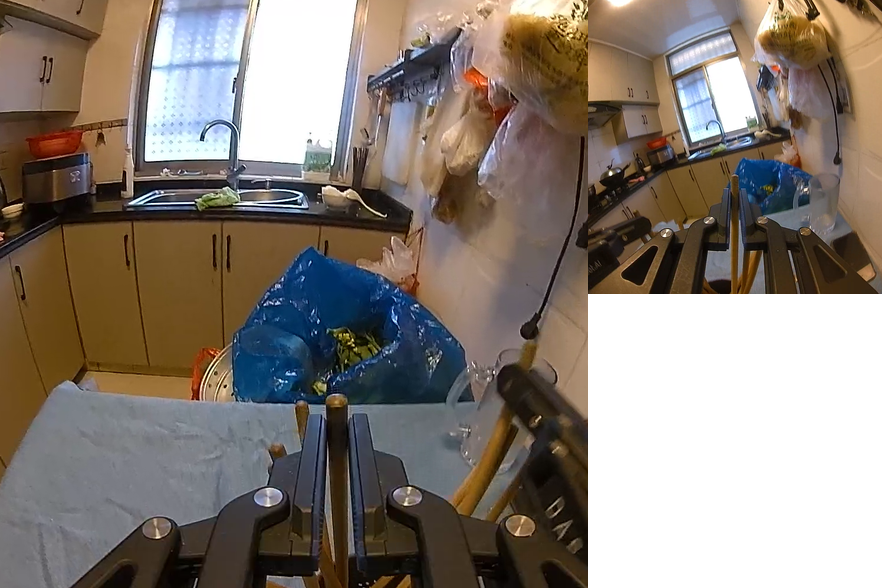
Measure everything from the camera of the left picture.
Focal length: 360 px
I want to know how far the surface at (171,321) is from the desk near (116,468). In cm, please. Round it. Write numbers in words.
One hundred eighteen centimetres

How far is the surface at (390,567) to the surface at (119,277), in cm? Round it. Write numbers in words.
One hundred fifty-four centimetres

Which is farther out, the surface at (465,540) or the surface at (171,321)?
The surface at (171,321)

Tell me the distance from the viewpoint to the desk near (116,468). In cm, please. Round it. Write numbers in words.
Thirty-five centimetres

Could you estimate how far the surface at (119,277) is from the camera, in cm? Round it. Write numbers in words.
One hundred forty centimetres

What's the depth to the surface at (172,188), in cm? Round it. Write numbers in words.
One hundred seventy-five centimetres

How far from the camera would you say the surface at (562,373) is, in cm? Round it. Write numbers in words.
Forty-nine centimetres

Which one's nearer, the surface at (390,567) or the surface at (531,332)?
The surface at (390,567)

